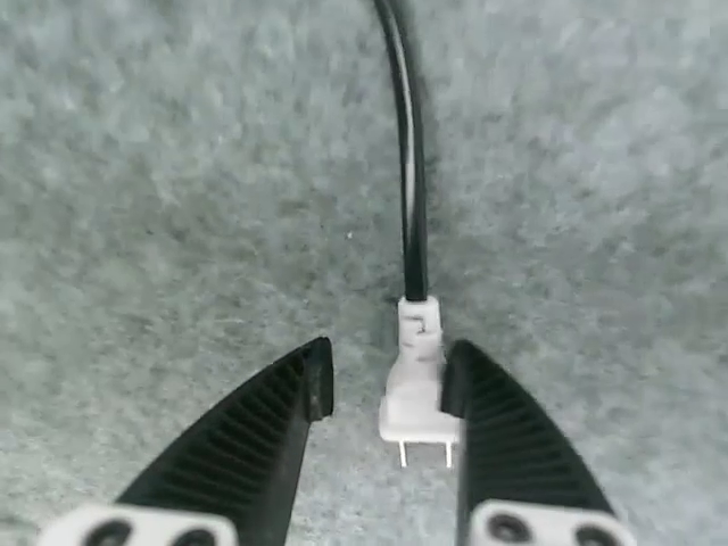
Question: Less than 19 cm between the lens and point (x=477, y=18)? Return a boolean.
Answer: true

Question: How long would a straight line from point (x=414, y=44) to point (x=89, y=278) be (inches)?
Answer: About 4.0 in apart.

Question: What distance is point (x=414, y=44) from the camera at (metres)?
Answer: Around 0.107 m.

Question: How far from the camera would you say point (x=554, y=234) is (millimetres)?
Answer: It's roughly 122 mm from the lens.

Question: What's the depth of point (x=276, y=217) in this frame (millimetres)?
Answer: Its depth is about 125 mm.

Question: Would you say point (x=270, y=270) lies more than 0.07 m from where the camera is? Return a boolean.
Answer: true

